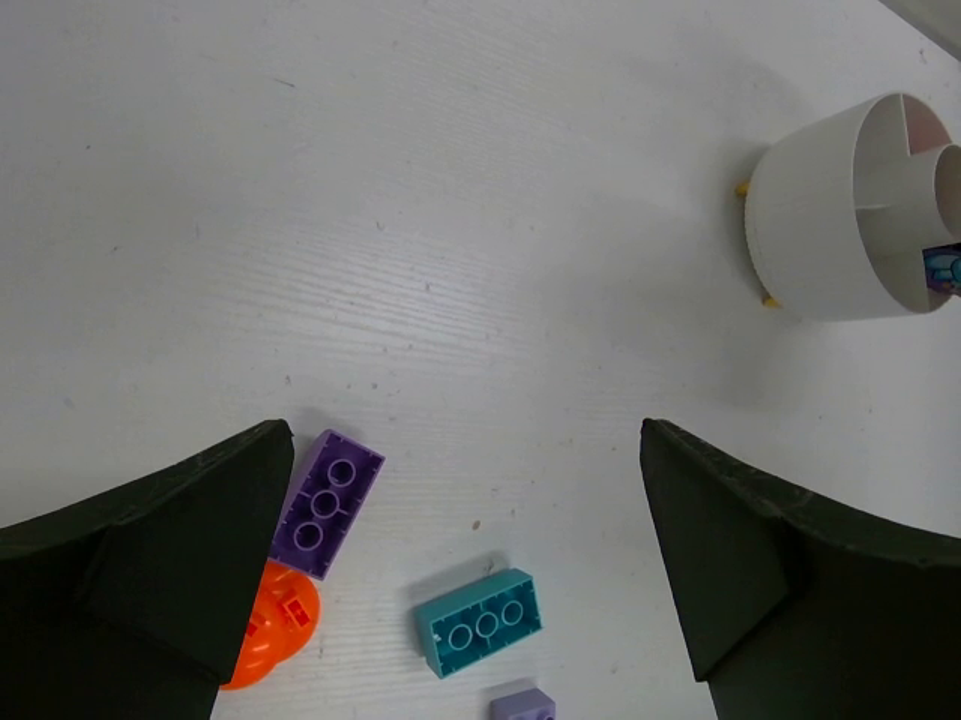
In the camera's view, shifting the gripper which way, left or right, would narrow the sideways gap to the purple brick at x=332, y=483?
Left.

If this photo were printed mirror-reversed across a two-page spread, which page would the purple brick at x=332, y=483 be on, left or right?
Right.

Sorting by position in the frame with the lowest in the image listed first, which of the teal plastic brick at x=475, y=621 or the purple brick at x=332, y=483 comes first?
The teal plastic brick.

